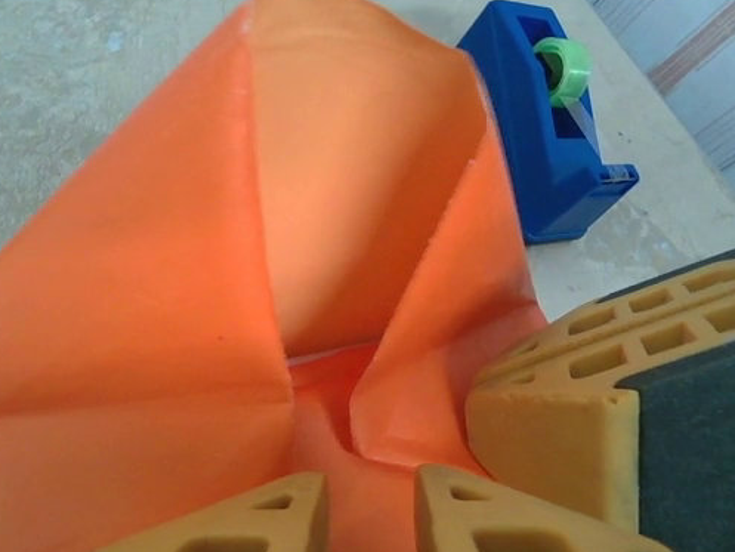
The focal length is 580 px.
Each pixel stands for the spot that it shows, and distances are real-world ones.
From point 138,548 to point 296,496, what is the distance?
0.071 feet

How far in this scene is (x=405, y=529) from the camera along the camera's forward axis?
0.11 m

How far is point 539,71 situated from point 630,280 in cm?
16.4

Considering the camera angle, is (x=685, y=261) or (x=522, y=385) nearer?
(x=522, y=385)

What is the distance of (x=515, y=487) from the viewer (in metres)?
0.11

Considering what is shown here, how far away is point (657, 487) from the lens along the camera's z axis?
0.286 ft

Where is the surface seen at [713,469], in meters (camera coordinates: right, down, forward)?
(0.051, 0.029, 0.084)

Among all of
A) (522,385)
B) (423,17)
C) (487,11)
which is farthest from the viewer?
(423,17)

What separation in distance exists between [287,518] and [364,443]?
4.1 centimetres

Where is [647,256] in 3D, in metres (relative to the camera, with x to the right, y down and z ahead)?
(0.213, -0.015, 0.438)

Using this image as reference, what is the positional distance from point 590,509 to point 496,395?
25 mm

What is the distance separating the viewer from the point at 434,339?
0.401 ft

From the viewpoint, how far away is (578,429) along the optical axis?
9.2cm

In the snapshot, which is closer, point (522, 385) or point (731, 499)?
point (731, 499)

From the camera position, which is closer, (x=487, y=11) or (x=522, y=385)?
(x=522, y=385)

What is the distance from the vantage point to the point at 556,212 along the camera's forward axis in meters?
0.36

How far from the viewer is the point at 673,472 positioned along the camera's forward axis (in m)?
0.09

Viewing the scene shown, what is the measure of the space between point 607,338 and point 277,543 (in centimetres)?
7.3

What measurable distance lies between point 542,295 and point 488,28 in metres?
0.18

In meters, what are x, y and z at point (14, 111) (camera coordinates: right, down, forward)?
(-0.168, -0.078, 0.270)

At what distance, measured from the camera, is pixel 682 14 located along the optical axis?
0.60m

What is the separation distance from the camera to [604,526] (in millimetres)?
70

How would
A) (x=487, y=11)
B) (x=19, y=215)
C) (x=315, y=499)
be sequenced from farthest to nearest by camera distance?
(x=487, y=11)
(x=19, y=215)
(x=315, y=499)
